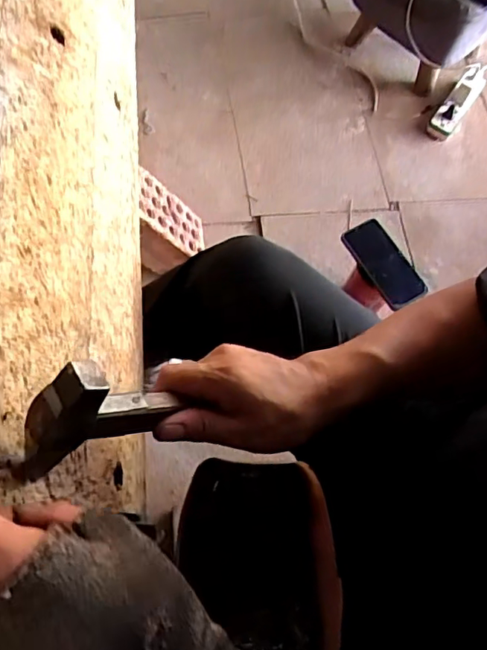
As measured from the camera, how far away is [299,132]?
47.01 inches

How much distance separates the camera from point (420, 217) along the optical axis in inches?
44.27

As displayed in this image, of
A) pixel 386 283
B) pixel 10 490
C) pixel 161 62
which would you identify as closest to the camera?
pixel 10 490

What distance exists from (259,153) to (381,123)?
0.288 metres

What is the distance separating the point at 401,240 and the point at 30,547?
3.281ft

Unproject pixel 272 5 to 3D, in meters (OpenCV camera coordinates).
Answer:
(0.073, -0.790, 1.328)

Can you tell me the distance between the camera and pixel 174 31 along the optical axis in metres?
1.249

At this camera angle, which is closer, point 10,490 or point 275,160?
point 10,490

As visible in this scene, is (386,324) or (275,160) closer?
(386,324)

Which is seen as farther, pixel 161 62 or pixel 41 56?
pixel 161 62

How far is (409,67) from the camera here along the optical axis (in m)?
1.302

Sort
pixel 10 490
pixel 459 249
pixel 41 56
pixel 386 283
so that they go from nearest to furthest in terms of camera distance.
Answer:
pixel 10 490, pixel 41 56, pixel 386 283, pixel 459 249

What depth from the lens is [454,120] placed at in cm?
120.2

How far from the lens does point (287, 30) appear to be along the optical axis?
1.305 m

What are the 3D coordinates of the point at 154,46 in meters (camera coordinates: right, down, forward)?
(-0.202, -0.631, 1.218)

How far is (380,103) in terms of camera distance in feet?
4.018

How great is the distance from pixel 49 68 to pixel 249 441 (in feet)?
1.153

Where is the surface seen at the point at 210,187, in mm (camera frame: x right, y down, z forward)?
(-69, -287, 1120)

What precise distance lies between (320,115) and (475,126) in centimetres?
34.8

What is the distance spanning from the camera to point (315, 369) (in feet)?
1.334

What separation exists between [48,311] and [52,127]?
161 mm

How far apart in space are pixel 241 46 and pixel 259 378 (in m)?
1.139

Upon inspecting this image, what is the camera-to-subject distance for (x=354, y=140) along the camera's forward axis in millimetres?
1189
